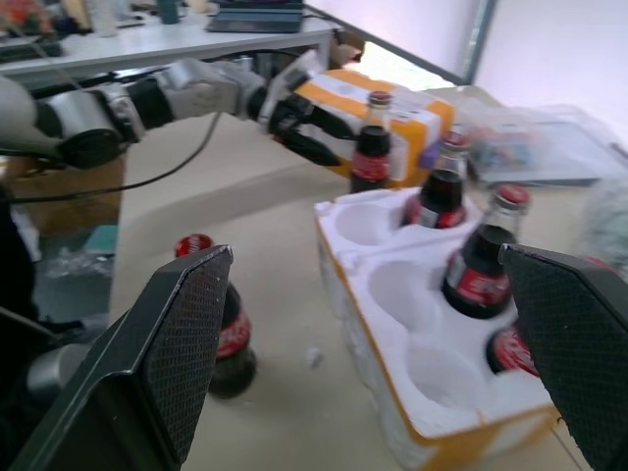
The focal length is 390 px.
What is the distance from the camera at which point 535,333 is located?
86 mm

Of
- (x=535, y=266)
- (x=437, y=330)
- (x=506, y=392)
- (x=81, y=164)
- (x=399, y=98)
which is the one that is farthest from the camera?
(x=399, y=98)

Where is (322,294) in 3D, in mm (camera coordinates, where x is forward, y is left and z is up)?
(454, -14, -70)

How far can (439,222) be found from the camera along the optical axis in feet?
1.320

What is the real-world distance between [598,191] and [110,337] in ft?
2.106

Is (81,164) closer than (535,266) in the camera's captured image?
No

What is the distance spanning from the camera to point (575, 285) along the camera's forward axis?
0.073 meters

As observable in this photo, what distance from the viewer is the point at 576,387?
7.3 centimetres

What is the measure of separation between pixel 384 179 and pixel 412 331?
23.0cm

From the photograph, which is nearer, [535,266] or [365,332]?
[535,266]

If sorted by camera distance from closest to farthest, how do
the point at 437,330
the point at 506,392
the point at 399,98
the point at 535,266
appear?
1. the point at 535,266
2. the point at 506,392
3. the point at 437,330
4. the point at 399,98

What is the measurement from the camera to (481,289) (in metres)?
0.338

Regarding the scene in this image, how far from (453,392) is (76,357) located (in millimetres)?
463

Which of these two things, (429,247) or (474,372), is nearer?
(474,372)

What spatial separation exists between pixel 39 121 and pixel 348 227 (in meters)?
0.337

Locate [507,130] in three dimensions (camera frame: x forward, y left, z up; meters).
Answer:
(0.709, -0.364, 0.192)

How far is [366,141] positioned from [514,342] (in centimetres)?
28.5

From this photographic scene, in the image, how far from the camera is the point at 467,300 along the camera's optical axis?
34.7 cm

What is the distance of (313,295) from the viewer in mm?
453

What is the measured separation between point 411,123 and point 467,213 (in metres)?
0.202

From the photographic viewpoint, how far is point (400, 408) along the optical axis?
0.267 m

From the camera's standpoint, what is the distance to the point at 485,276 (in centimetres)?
33.2

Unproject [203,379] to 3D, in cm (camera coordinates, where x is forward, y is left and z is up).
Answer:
(7.9, 2.2, -3.0)
